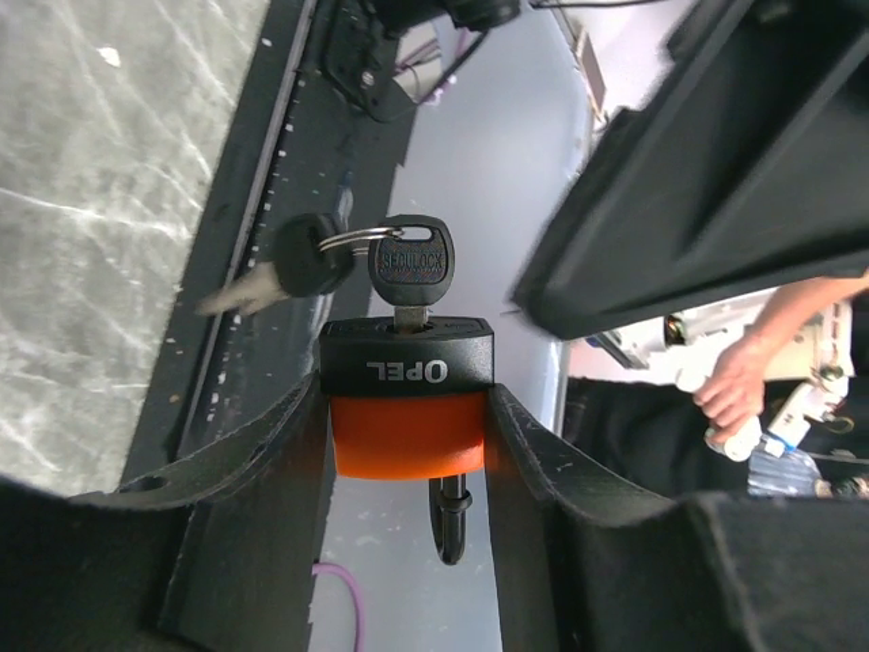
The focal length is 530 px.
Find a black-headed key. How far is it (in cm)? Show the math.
Location: (412, 268)
Opposite edges: (370, 273), (452, 273)
Size in the image = 452 - 370 = 82 px
True size ≈ 2.1 cm
Distance = focal length * true size / size in the image = 530 * 2.1 / 82 = 13.6 cm
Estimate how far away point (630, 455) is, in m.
0.935
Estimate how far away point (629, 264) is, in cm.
11.3
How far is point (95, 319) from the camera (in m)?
0.273
